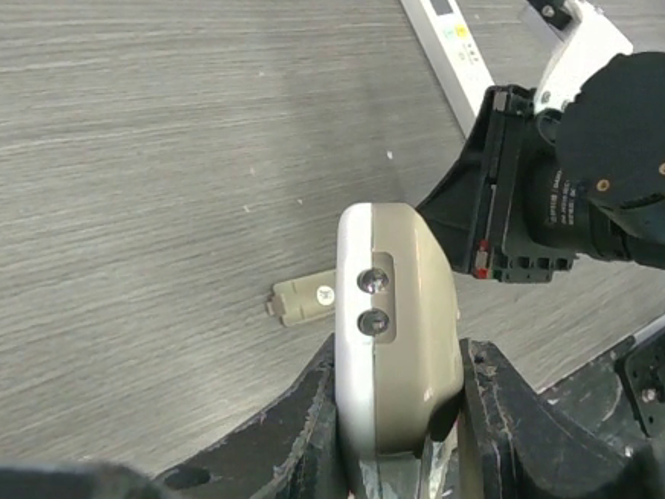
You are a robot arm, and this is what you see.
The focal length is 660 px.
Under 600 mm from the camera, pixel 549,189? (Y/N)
Y
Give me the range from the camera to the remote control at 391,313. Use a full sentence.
Judging by eye, the remote control at 391,313 is 109 mm from the camera.
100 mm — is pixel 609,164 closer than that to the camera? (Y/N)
N
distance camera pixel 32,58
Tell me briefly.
The range from the camera to pixel 32,58 is 331 mm.
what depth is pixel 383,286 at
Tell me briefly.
From the lens, pixel 383,286 is about 112 mm away.
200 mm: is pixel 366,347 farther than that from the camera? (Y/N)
N
